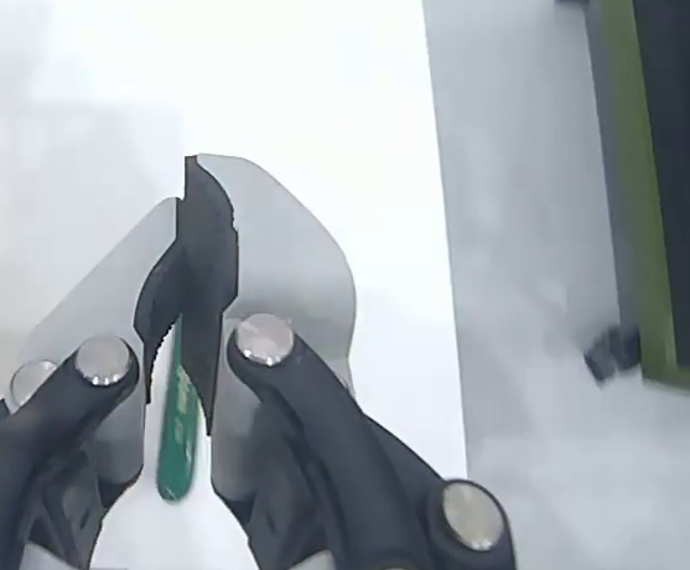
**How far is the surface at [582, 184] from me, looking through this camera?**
Approximately 105.0 cm.

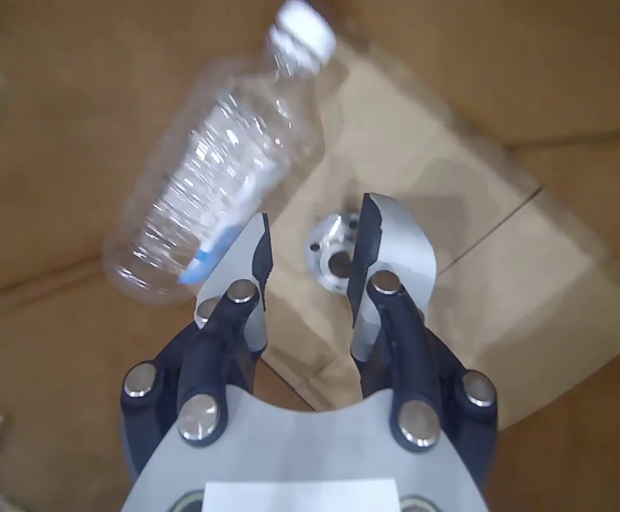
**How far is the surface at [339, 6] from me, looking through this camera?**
Approximately 13.6 cm.

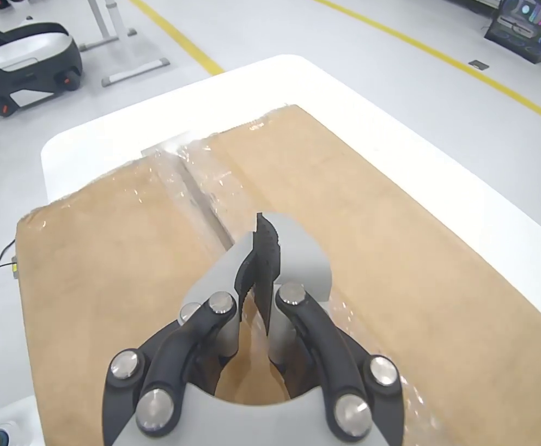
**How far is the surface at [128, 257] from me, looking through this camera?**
Approximately 14.7 cm.

